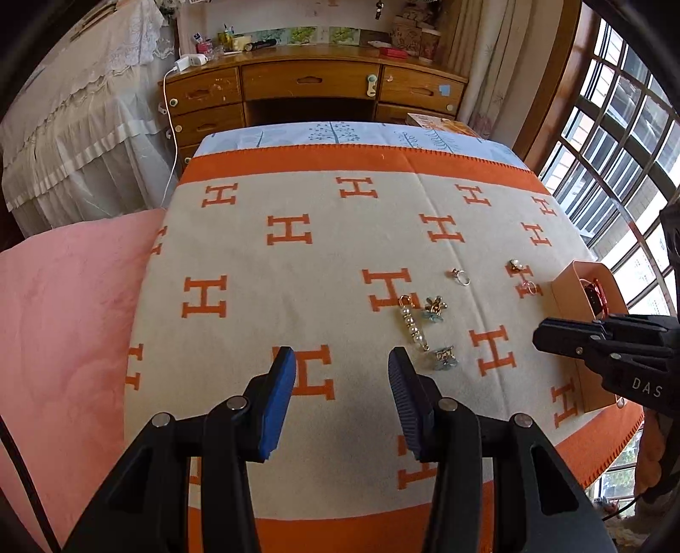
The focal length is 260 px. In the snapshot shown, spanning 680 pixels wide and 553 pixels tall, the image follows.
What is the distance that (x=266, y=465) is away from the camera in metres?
0.15

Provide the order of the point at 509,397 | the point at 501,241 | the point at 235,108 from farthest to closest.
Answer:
the point at 235,108 > the point at 501,241 > the point at 509,397

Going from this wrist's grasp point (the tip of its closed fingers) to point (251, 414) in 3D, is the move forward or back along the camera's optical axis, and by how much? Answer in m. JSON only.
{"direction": "back", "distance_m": 0.054}

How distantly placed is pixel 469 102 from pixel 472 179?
74.5cm

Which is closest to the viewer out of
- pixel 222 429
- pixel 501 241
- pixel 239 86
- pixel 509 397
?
pixel 222 429

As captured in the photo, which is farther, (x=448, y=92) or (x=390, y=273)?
(x=448, y=92)

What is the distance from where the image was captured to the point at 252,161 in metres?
0.34

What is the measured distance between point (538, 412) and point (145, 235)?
68.2 centimetres

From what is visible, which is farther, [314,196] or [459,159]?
[459,159]

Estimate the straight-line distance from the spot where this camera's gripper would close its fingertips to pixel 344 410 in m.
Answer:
0.08

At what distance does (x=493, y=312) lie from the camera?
230 mm

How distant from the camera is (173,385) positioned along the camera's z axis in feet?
0.58

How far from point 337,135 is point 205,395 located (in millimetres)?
417

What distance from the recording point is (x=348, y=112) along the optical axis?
84.6cm

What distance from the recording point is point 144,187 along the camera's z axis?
85.3cm

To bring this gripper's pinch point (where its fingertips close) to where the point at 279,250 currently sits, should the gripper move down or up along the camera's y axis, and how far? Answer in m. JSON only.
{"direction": "up", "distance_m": 0.073}

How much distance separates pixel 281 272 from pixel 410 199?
18.6 cm

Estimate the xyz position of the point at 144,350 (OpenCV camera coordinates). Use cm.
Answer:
(-18.0, 5.7, 18.9)

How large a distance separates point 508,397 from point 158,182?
51.93 inches

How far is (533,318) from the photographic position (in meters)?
0.23

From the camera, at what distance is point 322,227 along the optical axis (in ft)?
0.89

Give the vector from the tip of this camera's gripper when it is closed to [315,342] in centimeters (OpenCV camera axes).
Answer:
(-1.9, 0.9, 7.8)

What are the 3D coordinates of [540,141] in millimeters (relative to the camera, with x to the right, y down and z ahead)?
(710, -517, 598)

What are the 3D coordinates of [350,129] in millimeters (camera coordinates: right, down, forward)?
(22, -287, 408)

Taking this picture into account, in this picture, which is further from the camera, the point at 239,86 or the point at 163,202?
the point at 163,202

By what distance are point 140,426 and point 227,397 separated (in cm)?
9.4

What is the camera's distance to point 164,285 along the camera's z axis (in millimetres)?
225
